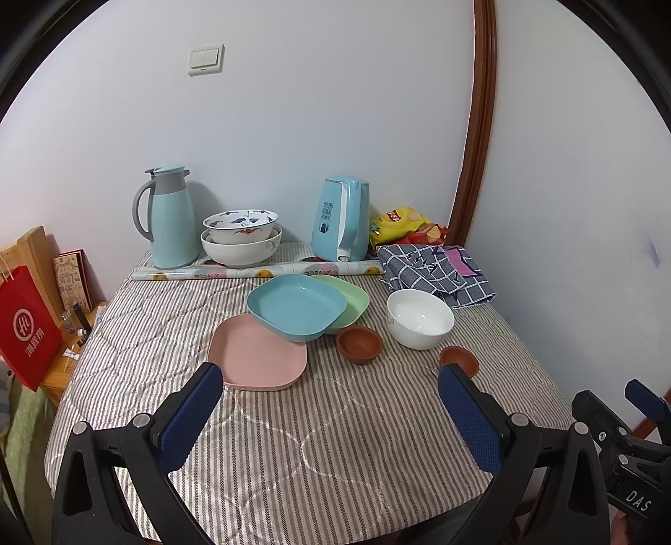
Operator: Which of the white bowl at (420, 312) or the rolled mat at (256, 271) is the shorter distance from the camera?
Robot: the white bowl
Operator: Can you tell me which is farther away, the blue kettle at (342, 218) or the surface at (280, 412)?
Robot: the blue kettle at (342, 218)
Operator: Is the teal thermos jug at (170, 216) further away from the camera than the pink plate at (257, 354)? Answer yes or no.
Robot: yes
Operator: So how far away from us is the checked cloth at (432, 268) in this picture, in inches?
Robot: 22.8 inches
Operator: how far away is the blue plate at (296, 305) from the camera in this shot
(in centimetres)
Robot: 42.6 centimetres
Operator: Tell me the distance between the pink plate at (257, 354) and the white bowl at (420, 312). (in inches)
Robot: 11.7 inches
